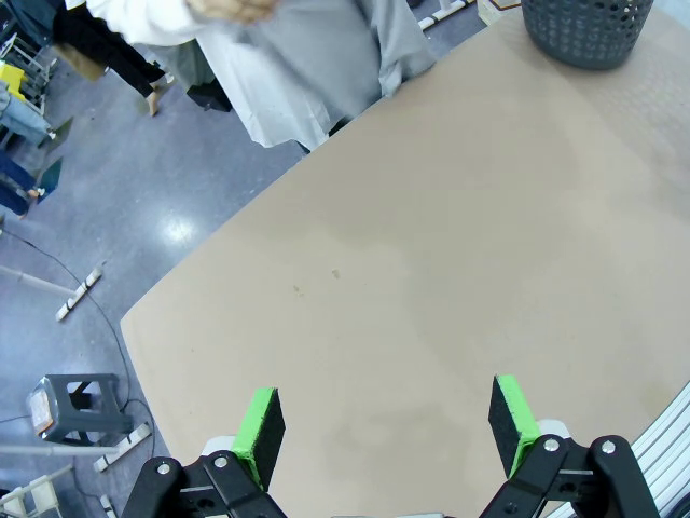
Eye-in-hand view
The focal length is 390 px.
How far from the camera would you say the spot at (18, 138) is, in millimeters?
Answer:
approximately 3045 millimeters
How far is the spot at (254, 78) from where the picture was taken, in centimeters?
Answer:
approximately 48.3 centimeters
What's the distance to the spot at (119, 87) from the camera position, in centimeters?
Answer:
approximately 243.2 centimeters
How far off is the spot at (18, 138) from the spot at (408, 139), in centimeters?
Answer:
approximately 460.2 centimeters
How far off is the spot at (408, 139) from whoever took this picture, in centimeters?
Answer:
approximately 52.3 centimeters
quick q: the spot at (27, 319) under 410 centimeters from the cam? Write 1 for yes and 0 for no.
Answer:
1
